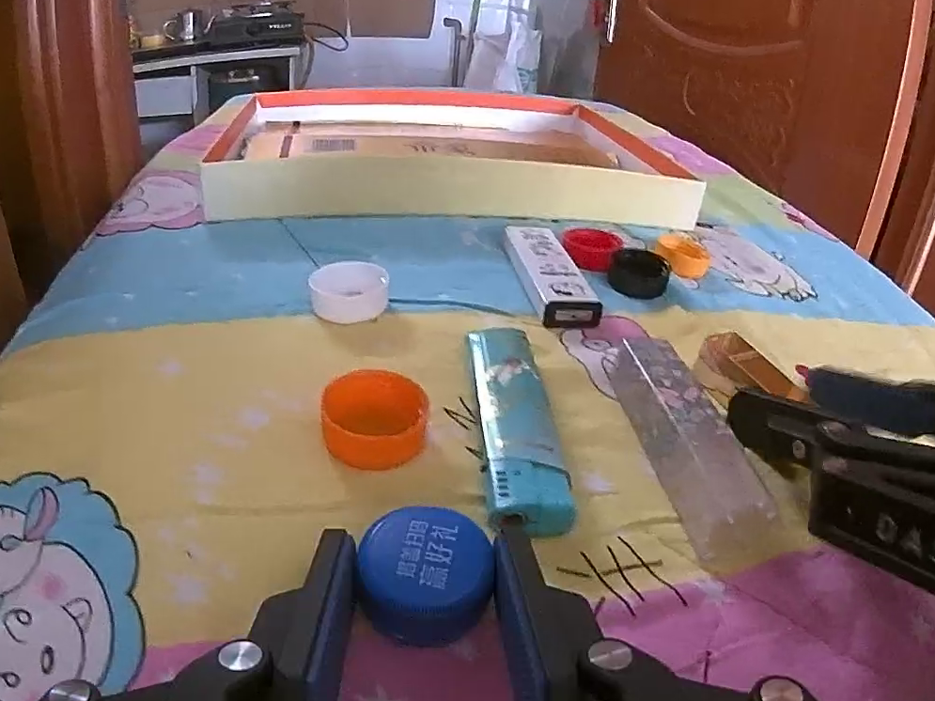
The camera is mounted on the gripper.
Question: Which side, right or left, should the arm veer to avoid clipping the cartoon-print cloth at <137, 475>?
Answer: right

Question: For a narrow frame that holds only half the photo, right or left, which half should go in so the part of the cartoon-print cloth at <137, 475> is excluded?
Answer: right

